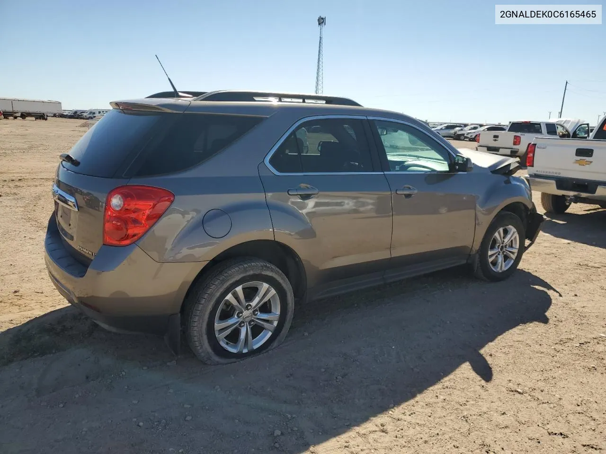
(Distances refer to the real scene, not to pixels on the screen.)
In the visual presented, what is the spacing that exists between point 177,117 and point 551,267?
481 centimetres

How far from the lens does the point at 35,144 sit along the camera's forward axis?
70.4 feet

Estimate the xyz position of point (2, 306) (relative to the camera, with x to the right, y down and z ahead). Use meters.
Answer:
(-2.63, 0.70, 4.10)

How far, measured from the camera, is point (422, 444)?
2.64 meters

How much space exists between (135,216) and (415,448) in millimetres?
2101

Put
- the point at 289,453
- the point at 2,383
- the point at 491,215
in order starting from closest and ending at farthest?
the point at 289,453 < the point at 2,383 < the point at 491,215

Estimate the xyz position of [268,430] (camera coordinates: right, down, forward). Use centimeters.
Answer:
(-20, 118, 271)

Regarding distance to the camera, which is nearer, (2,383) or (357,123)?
(2,383)

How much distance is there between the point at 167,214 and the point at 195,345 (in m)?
0.93

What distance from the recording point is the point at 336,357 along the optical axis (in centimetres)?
352

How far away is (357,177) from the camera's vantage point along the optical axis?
3801mm

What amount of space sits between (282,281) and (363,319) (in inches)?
42.6

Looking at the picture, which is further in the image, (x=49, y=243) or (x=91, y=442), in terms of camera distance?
(x=49, y=243)

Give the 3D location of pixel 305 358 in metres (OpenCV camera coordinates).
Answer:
(0.02, 0.98, 3.49)

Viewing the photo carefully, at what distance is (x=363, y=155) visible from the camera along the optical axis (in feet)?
12.9

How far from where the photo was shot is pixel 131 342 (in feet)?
11.9

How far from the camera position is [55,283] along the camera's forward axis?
3330mm

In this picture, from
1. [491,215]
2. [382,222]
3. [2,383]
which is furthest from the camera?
[491,215]

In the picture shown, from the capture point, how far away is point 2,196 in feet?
28.9

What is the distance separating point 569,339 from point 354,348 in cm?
183

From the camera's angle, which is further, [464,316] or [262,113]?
[464,316]

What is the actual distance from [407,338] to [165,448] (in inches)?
81.6

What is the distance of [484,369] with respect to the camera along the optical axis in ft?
11.2
